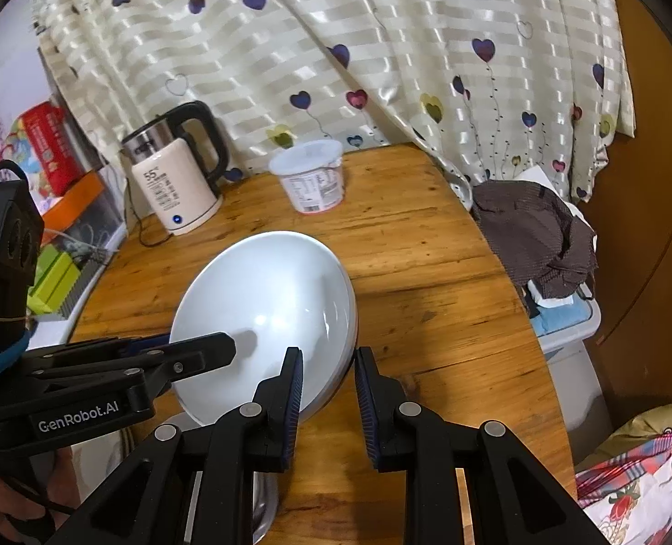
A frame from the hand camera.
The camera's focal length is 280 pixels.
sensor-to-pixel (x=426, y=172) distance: 46.3 centimeters.
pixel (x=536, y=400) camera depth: 18.0 centimeters.
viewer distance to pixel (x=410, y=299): 28.8 centimeters.
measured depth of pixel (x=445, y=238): 33.8 centimeters.
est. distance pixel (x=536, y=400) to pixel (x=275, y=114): 67.9 centimeters.
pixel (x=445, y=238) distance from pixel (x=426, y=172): 18.4 centimeters.
